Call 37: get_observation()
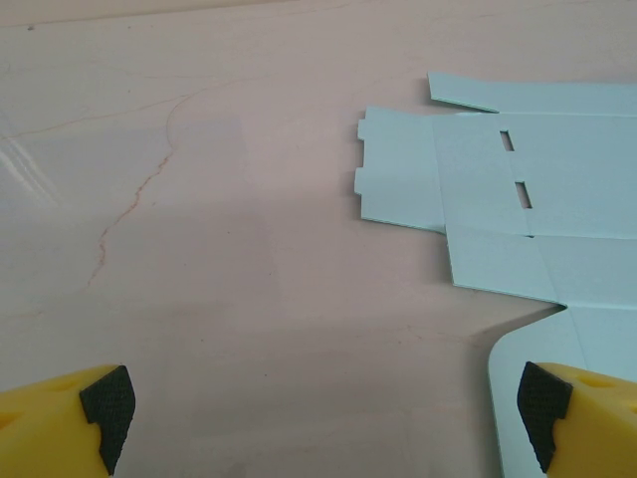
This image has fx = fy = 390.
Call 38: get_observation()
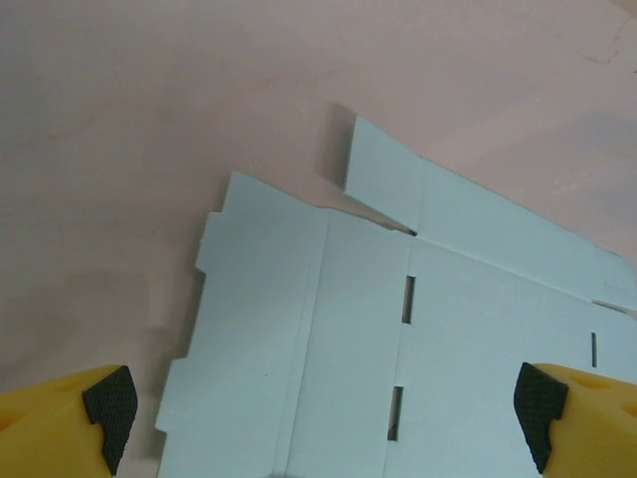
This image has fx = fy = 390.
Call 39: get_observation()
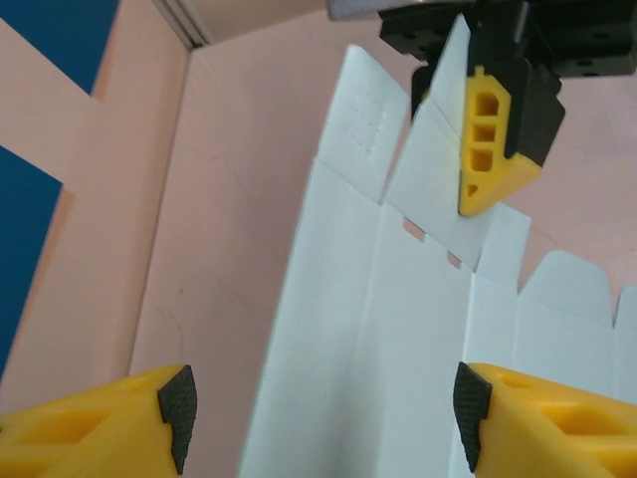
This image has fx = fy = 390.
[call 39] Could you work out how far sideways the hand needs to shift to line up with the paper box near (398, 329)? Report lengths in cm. right 3.1
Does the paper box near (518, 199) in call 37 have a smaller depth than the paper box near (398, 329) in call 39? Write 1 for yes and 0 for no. 0
